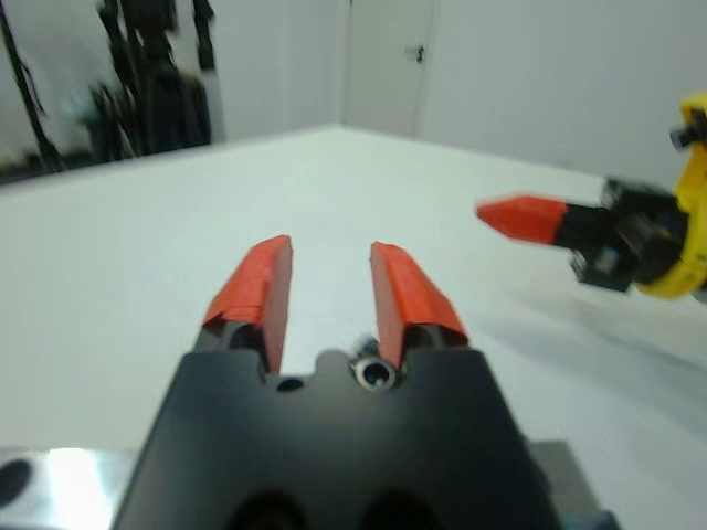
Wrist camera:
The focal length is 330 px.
The spot at pixel (84, 390) is at a depth of eight inches.
Going straight from the spot at pixel (372, 21) to the spot at pixel (611, 319) covers one hundred twenty-one inches.
In terms of distance to the camera, between the spot at pixel (526, 318) and the spot at pixel (506, 205) the larger belongs to the spot at pixel (526, 318).
The z-distance from the camera to the spot at pixel (441, 254) is fourteen inches.
Comparing how far the spot at pixel (611, 319) and the spot at pixel (372, 21) are from the camera, the nearer is the spot at pixel (611, 319).
Along the camera's viewing axis, the spot at pixel (580, 324) is ten inches out.
